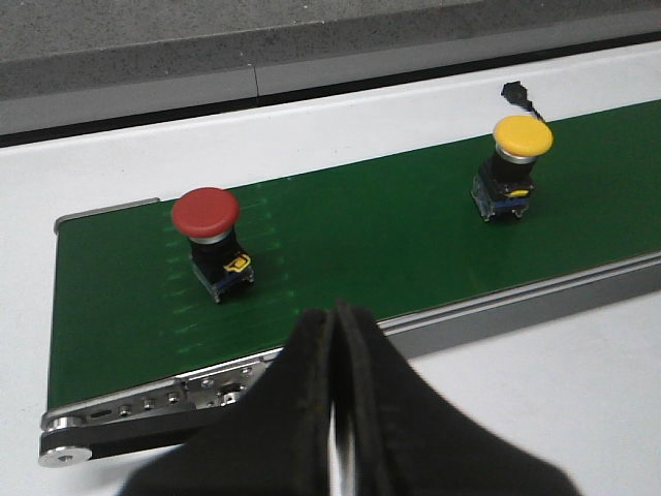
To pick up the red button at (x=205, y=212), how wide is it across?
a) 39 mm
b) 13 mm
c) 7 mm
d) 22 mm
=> a)
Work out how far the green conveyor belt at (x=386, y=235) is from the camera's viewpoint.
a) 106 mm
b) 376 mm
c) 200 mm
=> b)
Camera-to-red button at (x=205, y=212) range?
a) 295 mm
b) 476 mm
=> a)
